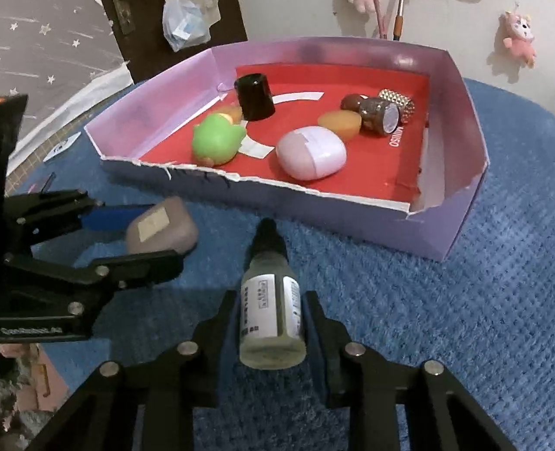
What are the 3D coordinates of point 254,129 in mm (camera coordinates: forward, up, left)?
(254, 96, 23)

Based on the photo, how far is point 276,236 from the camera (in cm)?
15.0

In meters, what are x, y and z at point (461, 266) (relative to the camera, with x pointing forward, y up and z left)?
(0.124, -0.023, -0.105)

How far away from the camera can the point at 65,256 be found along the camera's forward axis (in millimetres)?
189

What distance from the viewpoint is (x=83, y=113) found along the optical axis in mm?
627

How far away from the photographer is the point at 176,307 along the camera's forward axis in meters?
0.141

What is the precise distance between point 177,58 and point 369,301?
1.200 m

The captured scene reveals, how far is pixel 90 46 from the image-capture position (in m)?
0.543

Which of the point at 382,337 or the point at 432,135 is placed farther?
the point at 432,135

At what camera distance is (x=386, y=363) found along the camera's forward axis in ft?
0.225

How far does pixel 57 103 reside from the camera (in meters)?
0.532

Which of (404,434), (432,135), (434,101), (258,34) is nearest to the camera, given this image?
(404,434)

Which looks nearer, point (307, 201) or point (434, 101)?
point (307, 201)

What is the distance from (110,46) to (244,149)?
838 millimetres

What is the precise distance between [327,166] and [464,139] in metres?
0.091

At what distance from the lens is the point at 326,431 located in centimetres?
8.8

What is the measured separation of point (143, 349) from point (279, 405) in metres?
0.082
